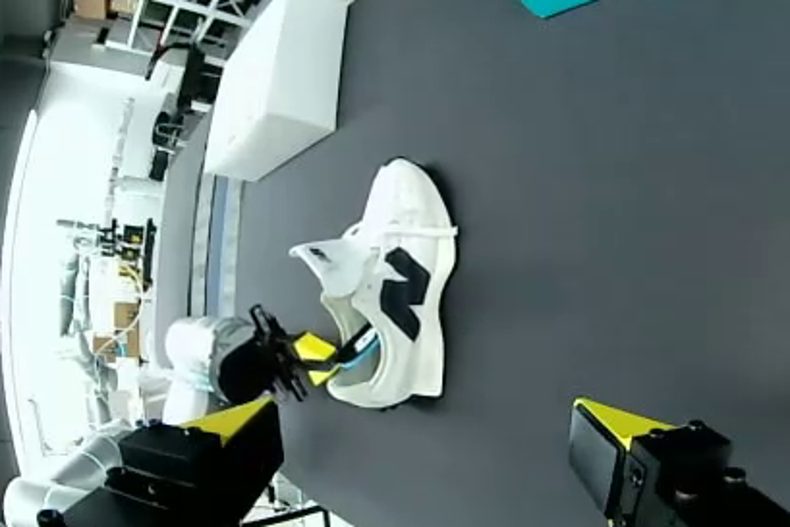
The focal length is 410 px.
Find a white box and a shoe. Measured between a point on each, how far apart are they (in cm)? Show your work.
White box: pixel (275, 107), depth ~ 59.1 cm
Shoe: pixel (383, 275), depth ~ 42.5 cm
Difference across the image ~ 32.9 cm
Depth difference = 59.1 - 42.5 = 16.6 cm
Total distance = sqrt(difference across the image**2 + depth difference**2) = sqrt(32.9**2 + 16.6**2) = 36.9 cm
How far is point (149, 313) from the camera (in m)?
3.620
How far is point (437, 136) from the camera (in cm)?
49.9
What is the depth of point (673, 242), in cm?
29.4
